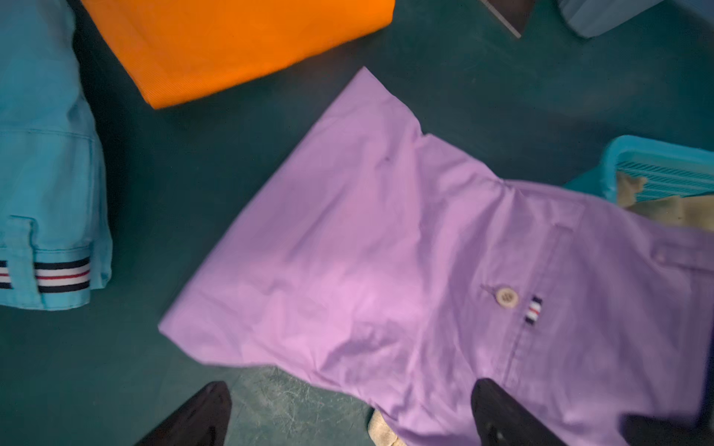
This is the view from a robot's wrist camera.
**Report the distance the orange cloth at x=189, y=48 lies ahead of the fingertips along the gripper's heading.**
0.165 metres

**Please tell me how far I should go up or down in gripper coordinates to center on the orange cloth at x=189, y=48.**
up 0.117 metres

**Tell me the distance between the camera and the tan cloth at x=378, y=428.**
0.237 metres

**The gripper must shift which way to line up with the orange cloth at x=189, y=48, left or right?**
left

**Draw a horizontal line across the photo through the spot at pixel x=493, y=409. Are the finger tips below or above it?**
above

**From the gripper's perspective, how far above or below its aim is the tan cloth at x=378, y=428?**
down 0.178 metres

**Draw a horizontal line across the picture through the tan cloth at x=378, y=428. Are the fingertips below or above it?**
above

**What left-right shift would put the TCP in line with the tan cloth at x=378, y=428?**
right 0.023 metres

